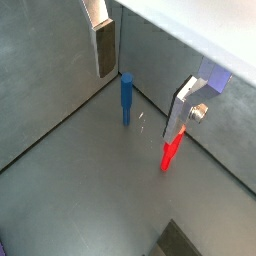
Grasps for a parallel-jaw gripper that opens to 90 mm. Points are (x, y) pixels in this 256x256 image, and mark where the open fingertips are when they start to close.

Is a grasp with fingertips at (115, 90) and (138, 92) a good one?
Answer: Yes

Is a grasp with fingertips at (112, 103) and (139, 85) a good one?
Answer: Yes

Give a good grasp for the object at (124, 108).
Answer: [[115, 93], [137, 94]]

